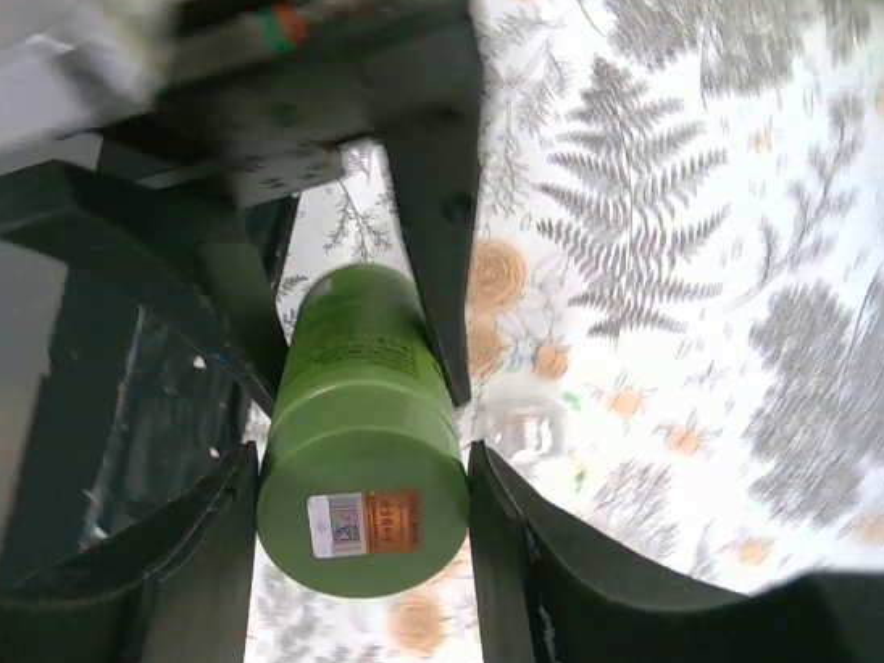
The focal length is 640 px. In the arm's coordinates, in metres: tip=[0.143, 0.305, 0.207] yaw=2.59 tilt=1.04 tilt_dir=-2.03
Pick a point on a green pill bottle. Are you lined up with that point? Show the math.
Green pill bottle: pixel (362, 517)
Spot straight below the gripper: (369, 461)
Error right in the picture ≈ 0.000 m
Error up in the picture ≈ -0.013 m
Picture right, in the arm's axes = (cos(yaw), sin(yaw)) = (cos(2.59), sin(2.59)) = (-0.852, 0.524)
Picture up, in the arm's axes = (-sin(yaw), cos(yaw)) = (-0.524, -0.852)
Move = error right × picture right + error up × picture up = 0.000 × (-0.852, 0.524) + (-0.013) × (-0.524, -0.852) = (0.007, 0.011) m
Target = tip + move = (0.143, 0.305) + (0.007, 0.011) = (0.150, 0.316) m
Distance to move = √(0.007² + 0.011²) = 0.013 m
Lined up (within 0.02 m)? 0.013 < 0.02, so yes
